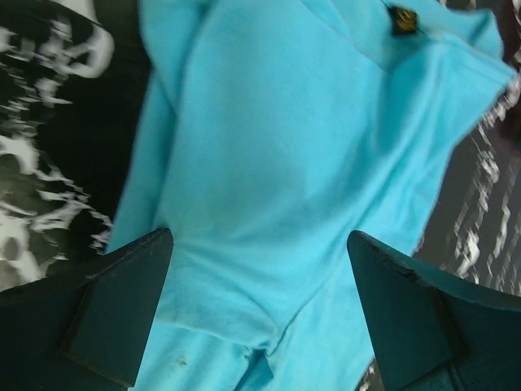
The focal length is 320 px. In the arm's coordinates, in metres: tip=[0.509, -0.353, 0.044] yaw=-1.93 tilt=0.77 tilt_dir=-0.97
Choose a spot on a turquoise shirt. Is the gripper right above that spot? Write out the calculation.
Turquoise shirt: at (269, 163)
Going straight down, the gripper lands at: (244, 230)
Gap right in the image: about 0.015 m
Gap up in the image: about 0.032 m
Image right, in the arm's axes = (cos(yaw), sin(yaw)) = (cos(-1.93), sin(-1.93)) = (-0.352, -0.936)
Image up, in the arm's axes = (-sin(yaw), cos(yaw)) = (0.936, -0.352)
Move = gap right * image right + gap up * image up = 0.015 * (-0.352, -0.936) + 0.032 * (0.936, -0.352) = (0.025, -0.025) m
New position = tip + move = (0.509, -0.353) + (0.025, -0.025) = (0.534, -0.378) m
Length of the move = sqrt(0.025^2 + (-0.025)^2) = 0.035 m
Lined up (within 0.02 m)? 0.035 >= 0.02, so no
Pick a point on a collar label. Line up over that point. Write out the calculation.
Collar label: at (400, 19)
Going straight down, the gripper lands at: (244, 230)
Gap right in the image: about 0.101 m
Gap up in the image: about 0.112 m
Image right, in the arm's axes = (cos(yaw), sin(yaw)) = (cos(-1.93), sin(-1.93)) = (-0.352, -0.936)
Image up, in the arm's axes = (-sin(yaw), cos(yaw)) = (0.936, -0.352)
Move = gap right * image right + gap up * image up = 0.101 * (-0.352, -0.936) + 0.112 * (0.936, -0.352) = (0.069, -0.134) m
New position = tip + move = (0.509, -0.353) + (0.069, -0.134) = (0.578, -0.487) m
Length of the move = sqrt(0.069^2 + (-0.134)^2) = 0.151 m
Lined up to begin with (within 0.02 m)? 0.151 >= 0.02, so no
